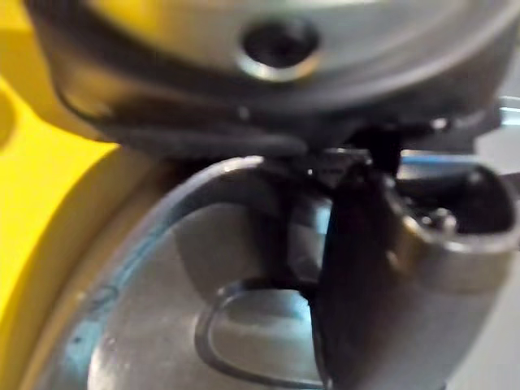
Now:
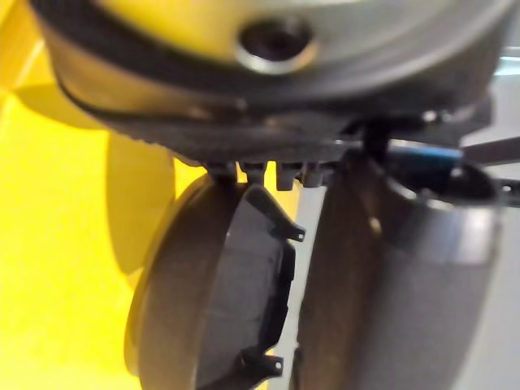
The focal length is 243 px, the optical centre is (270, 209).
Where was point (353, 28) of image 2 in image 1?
moved
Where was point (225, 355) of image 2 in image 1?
out of view
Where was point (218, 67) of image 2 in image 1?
moved
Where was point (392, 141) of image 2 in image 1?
moved
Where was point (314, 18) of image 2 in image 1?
moved
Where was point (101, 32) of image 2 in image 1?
on the gripper
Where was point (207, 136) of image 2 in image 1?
on the gripper
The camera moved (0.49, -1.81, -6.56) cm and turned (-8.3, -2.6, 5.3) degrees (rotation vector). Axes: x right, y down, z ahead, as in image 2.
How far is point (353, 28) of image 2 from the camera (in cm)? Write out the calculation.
In image 1: it moved, so can't triangulate
Depth by eye ≈ 4.0 cm
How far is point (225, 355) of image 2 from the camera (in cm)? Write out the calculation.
In image 1: out of view, so can't triangulate
Depth by eye ≈ 15.6 cm
